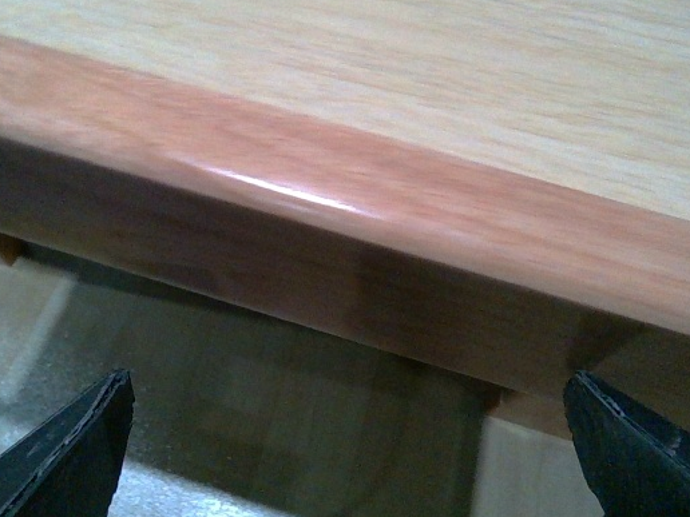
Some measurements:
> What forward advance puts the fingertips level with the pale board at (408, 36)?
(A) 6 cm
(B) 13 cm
A
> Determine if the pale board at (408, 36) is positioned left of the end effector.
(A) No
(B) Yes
A
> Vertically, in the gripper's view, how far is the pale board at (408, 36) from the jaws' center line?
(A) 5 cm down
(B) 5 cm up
B
